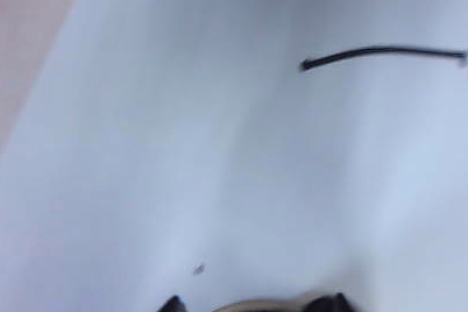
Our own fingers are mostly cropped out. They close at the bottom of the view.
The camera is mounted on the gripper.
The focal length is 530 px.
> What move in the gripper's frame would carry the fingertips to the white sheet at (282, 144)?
0.3 inches to the left / 2.9 inches down / 5.7 inches forward.
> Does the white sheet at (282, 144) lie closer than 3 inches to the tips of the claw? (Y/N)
N.
